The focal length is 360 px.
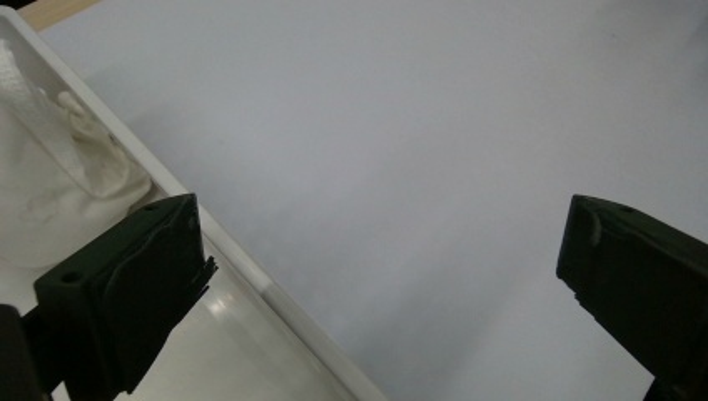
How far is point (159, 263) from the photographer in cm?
7.3

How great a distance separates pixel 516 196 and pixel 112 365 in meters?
0.206

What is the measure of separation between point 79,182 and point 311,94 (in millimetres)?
151

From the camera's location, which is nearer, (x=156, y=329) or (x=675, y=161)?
(x=156, y=329)

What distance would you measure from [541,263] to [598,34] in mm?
210

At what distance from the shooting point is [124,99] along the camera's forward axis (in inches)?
10.61

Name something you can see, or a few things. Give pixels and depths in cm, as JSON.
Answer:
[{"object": "cloth", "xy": [50, 192], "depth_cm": 16.9}]

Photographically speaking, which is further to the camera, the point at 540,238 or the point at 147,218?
the point at 540,238

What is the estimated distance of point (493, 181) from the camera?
218 mm

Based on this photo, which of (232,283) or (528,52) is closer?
(232,283)

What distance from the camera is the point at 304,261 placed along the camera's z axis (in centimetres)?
19.7

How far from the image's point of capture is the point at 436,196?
0.702 ft

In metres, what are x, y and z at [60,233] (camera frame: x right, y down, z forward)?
(-0.143, 0.016, 0.176)

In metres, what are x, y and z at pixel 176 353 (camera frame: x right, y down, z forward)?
(-0.086, 0.075, 0.176)

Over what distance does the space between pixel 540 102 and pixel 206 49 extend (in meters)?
0.259

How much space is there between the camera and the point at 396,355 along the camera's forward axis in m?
0.171

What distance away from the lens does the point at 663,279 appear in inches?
2.53

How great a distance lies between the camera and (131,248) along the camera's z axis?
67mm
